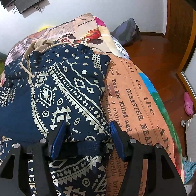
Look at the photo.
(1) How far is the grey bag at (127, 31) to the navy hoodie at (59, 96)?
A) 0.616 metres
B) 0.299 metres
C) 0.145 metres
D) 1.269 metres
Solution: D) 1.269 metres
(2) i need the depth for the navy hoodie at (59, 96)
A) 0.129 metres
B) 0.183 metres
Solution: A) 0.129 metres
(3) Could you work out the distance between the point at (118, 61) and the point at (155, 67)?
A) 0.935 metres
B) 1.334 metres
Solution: A) 0.935 metres
